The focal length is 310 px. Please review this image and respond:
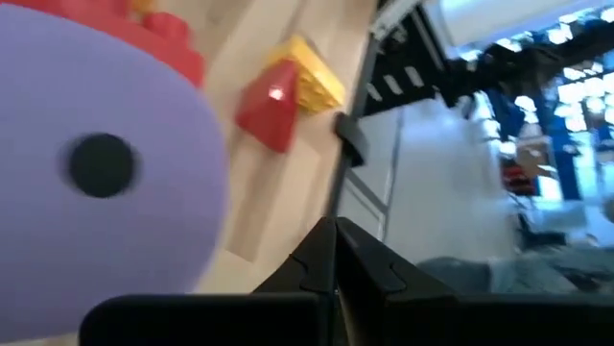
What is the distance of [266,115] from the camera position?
200 millimetres

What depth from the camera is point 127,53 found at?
0.089m

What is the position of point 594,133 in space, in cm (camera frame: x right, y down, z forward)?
(350.2, -52.6, 377.4)

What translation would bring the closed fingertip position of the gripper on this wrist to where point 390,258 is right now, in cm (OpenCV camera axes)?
(0.9, 0.0, -3.6)

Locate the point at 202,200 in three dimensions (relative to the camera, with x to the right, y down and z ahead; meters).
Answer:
(-0.033, 0.008, 0.097)

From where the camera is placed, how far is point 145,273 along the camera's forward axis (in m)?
0.083

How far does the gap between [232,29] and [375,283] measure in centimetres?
21.8

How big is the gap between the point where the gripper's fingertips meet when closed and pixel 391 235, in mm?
2109

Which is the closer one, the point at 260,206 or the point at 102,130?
the point at 102,130

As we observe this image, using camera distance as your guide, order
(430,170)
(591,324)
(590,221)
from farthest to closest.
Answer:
(590,221)
(430,170)
(591,324)

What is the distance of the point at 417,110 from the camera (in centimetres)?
281.8

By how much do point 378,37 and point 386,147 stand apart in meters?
1.887

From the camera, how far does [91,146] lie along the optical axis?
0.256 feet

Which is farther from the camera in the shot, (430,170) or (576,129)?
(576,129)

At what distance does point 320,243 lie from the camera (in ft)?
0.267

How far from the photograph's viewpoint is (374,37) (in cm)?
41.1

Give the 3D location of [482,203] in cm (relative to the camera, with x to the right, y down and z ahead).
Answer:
(220.6, 34.6, 393.7)

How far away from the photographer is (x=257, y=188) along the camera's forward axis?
0.722ft

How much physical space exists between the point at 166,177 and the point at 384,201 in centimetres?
209.1

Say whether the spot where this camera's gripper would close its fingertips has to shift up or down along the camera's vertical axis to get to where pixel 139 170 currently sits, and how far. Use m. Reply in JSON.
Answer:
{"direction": "up", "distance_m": 0.021}

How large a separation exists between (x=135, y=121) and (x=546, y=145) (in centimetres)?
506.1

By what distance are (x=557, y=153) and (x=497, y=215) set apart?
1.110 m

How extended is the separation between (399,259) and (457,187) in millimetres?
3632

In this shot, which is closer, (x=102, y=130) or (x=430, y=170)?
(x=102, y=130)

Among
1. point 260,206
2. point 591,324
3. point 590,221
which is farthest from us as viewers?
point 590,221

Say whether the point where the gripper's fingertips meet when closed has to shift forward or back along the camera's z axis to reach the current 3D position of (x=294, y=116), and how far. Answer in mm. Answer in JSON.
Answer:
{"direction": "forward", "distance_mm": 102}

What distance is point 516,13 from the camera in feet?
11.625
